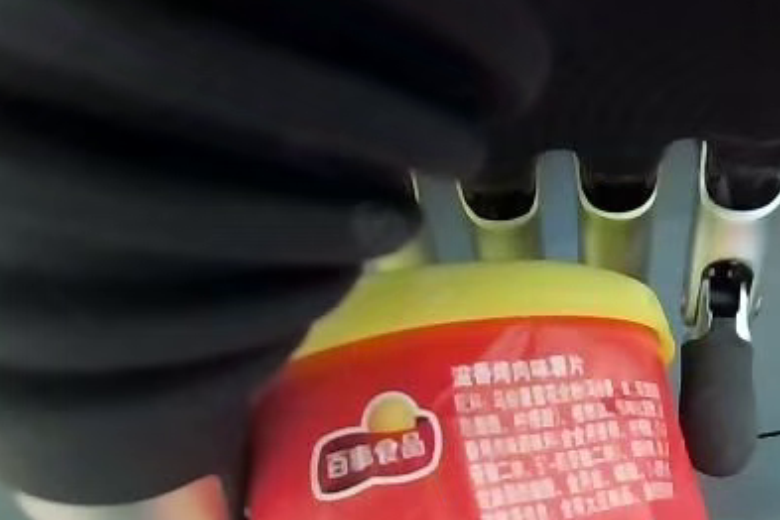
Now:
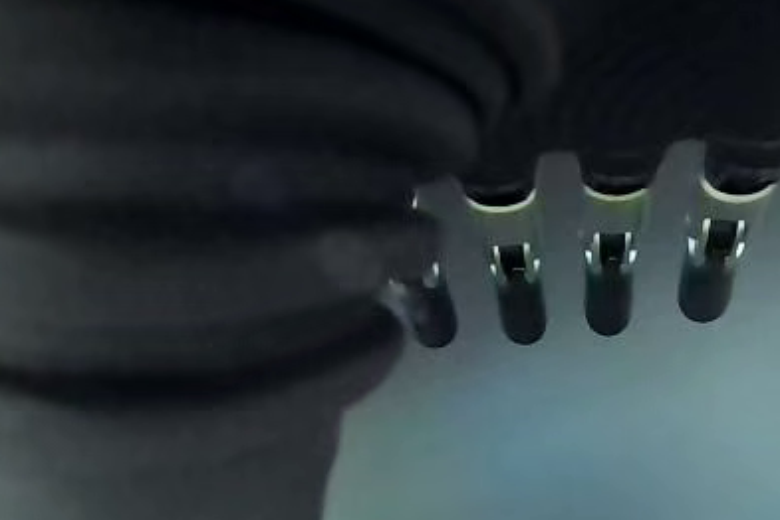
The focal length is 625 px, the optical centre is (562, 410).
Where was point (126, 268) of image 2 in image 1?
on the gripper
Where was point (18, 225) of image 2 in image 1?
on the gripper
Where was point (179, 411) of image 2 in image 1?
on the gripper
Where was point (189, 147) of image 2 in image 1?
on the gripper
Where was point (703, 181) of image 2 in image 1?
on the gripper
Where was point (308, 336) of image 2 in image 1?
on the gripper
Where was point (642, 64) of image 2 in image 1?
on the gripper
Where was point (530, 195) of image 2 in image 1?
on the gripper
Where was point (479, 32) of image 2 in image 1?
on the gripper
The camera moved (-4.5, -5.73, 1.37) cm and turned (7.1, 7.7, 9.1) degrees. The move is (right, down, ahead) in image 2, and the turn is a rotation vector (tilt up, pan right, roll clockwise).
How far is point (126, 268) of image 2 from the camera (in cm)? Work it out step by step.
Same point in image 1: it moves with the camera, so can't triangulate
Estimated depth ≈ 5.1 cm
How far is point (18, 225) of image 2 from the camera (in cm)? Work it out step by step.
Same point in image 1: it moves with the camera, so can't triangulate
Estimated depth ≈ 4.7 cm
